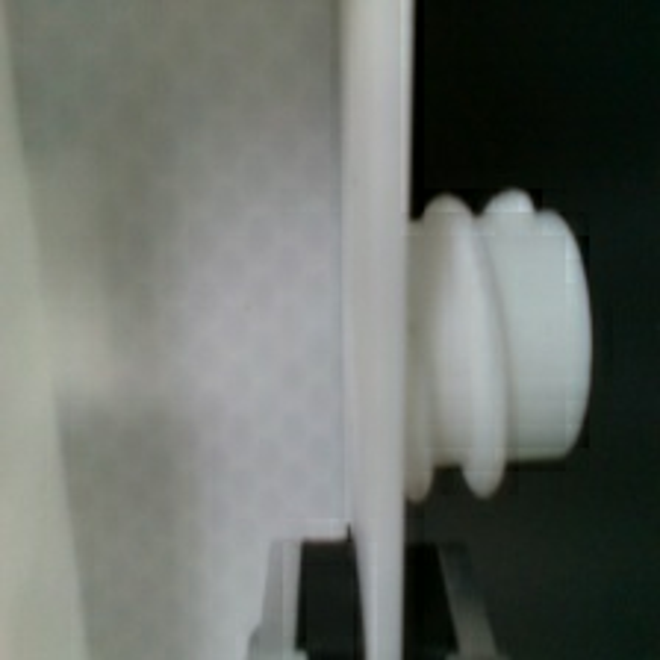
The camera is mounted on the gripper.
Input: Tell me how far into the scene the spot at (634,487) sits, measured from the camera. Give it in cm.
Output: approx. 12.2cm
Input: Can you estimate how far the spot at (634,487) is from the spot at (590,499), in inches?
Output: approx. 0.5in
